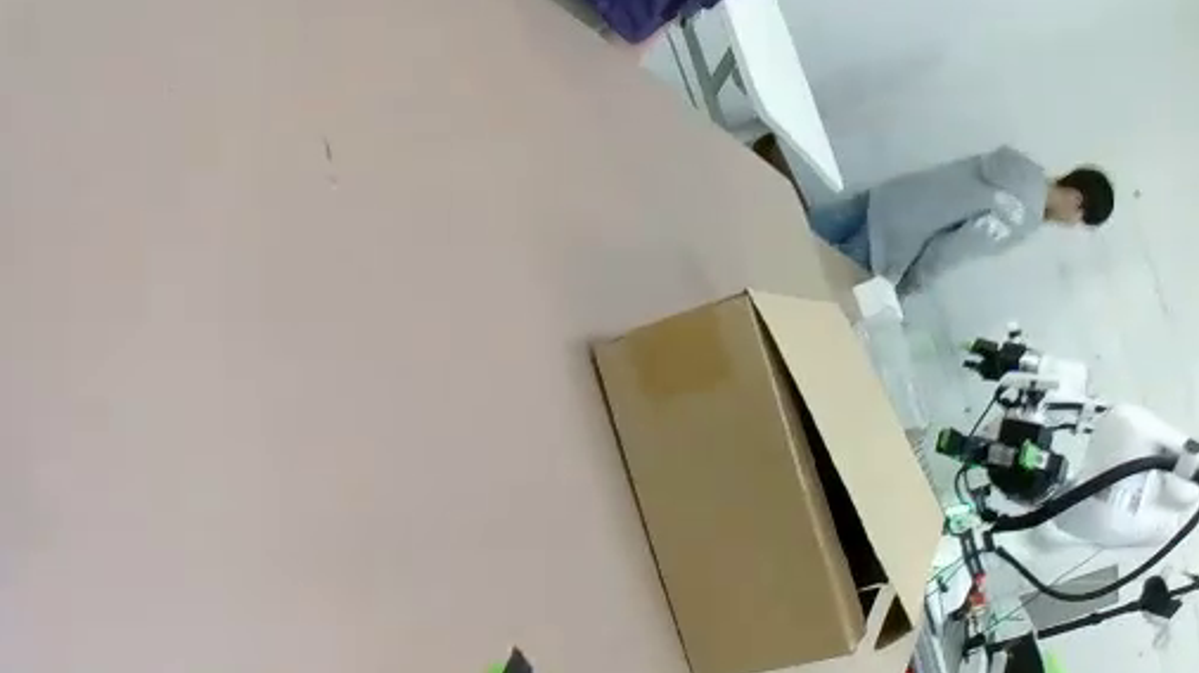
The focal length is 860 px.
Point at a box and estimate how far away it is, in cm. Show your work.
Location: (792, 517)
Edges: (723, 299), (835, 654)
Apparent size = sqrt((835 - 723)^2 + (654 - 299)^2) = 372 px
Real size ≈ 17.6 cm
Distance = focal length * real size / apparent size = 860 * 17.6 / 372 = 40.7 cm
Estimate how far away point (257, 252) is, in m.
0.236
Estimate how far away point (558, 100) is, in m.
0.481
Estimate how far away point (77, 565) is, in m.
0.155
